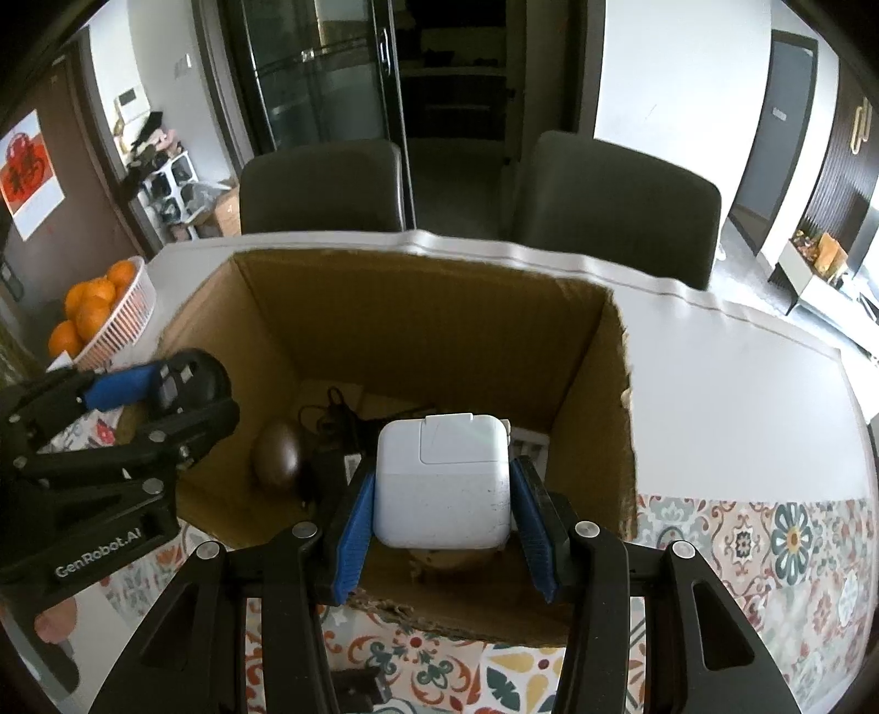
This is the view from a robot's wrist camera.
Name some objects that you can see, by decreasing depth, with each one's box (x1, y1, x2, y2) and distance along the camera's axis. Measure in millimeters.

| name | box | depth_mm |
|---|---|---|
| brown cardboard box | [213, 186, 242, 237] | 1288 |
| dark gray chair | [512, 131, 721, 289] | 481 |
| dark gray chair | [240, 140, 404, 234] | 451 |
| brown computer mouse | [251, 418, 308, 492] | 225 |
| brown cardboard box | [160, 249, 635, 645] | 186 |

